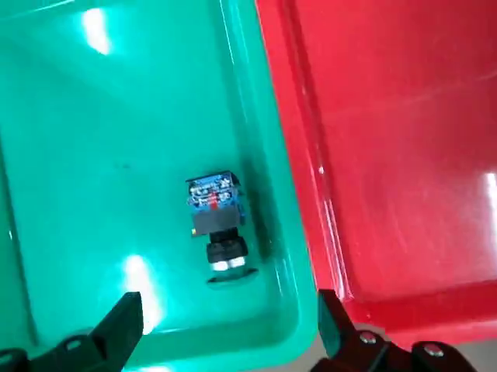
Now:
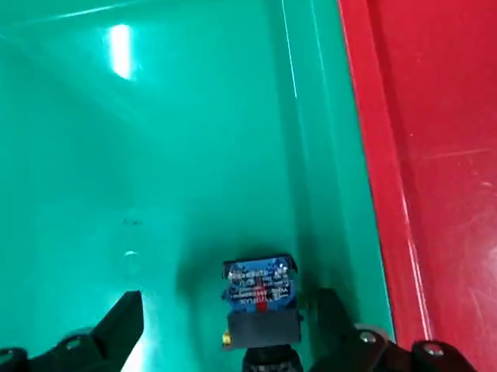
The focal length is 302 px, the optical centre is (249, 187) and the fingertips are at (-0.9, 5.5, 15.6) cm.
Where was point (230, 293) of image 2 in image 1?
[192, 200]
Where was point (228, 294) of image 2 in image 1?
[191, 201]
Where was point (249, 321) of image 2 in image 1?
[206, 216]
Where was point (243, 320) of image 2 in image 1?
[202, 216]
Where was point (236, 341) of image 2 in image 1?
[199, 230]
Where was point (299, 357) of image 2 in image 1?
[243, 237]
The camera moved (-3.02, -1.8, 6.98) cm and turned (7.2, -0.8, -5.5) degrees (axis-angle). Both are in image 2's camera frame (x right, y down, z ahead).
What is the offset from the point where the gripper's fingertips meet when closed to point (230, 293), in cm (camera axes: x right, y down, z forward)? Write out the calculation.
Same point in image 1: (192, 200)
Lens distortion: small
With the camera's turn undone = (192, 200) rotated by (-7.2, 0.8, 5.5) degrees = (193, 233)
Parallax in y = 233 - 293 = -60 px
Pixels from centre = 233 - 187 = 46 px
Depth = (focal length * move down - pixels from centre * move ahead) / parallax = (302 * (-1.8) - 46 * 6.98) / (-60) = (-543.6 - 321.08) / (-60) = -864.68 / (-60) = 14.4 cm
Right of the camera = (x - centre x) * depth / focal length = (230 - 249) * 14.4 / 302 = -0.9 cm
Down from the camera = (y - centre y) * depth / focal length = (293 - 187) * 14.4 / 302 = 5.1 cm
Offset = (right, down, depth) - fingertips = (-0.9, 5.1, 14.4) - (-0.9, 5.5, 15.6) = (0.0, -0.4, -1.2) cm
Would closing now pinch that exact spot? yes
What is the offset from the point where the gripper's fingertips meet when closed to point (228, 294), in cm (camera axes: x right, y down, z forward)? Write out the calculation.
Same point in image 1: (191, 201)
Lens distortion: small
With the camera's turn undone = (191, 201) rotated by (-7.2, 0.8, 5.5) degrees = (192, 234)
Parallax in y = 234 - 294 = -60 px
Pixels from centre = 234 - 187 = 47 px
Depth = (focal length * move down - pixels from centre * move ahead) / parallax = (302 * (-1.8) - 47 * 6.98) / (-60) = (-543.6 - 328.06) / (-60) = -871.66 / (-60) = 14.5 cm
Right of the camera = (x - centre x) * depth / focal length = (228 - 249) * 14.5 / 302 = -1.0 cm
Down from the camera = (y - centre y) * depth / focal length = (294 - 187) * 14.5 / 302 = 5.1 cm
Offset = (right, down, depth) - fingertips = (-1.0, 5.1, 14.5) - (-0.9, 5.5, 15.6) = (-0.1, -0.4, -1.1) cm
Would closing now pinch that exact spot? yes
